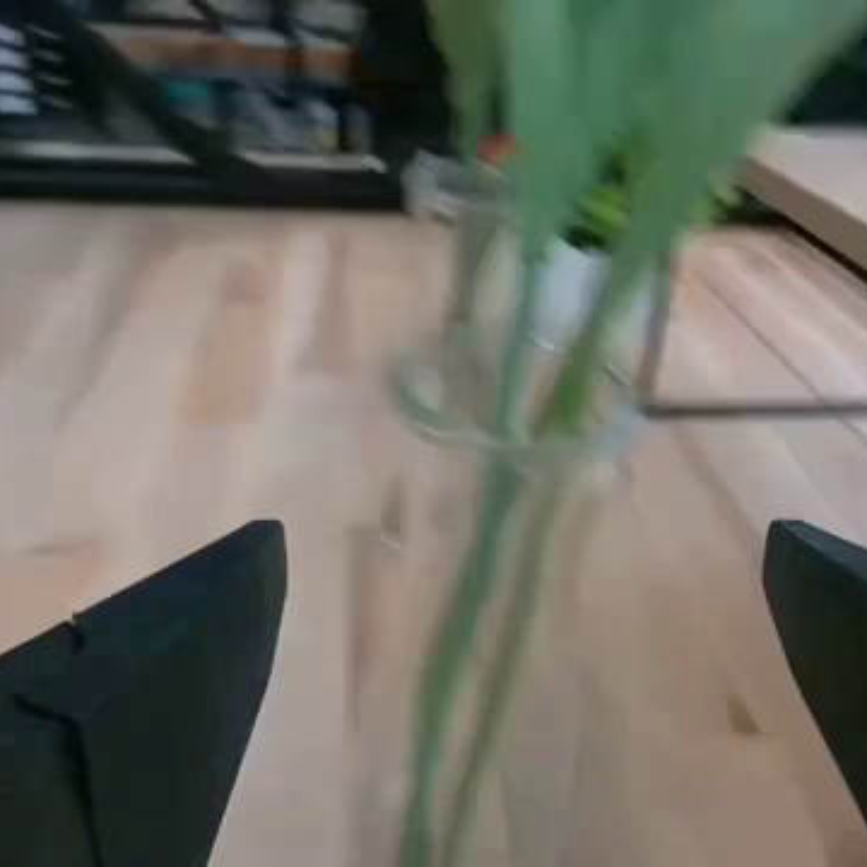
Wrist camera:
lateral correction for the vase at [468, 721]: left
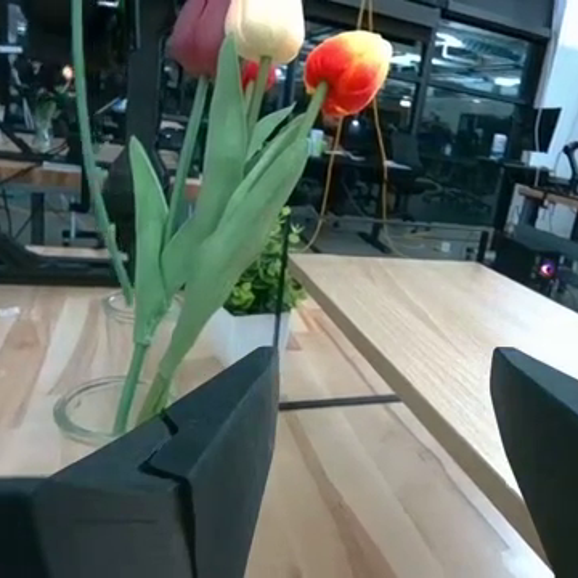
lateral correction for the vase at [240, 331]: left
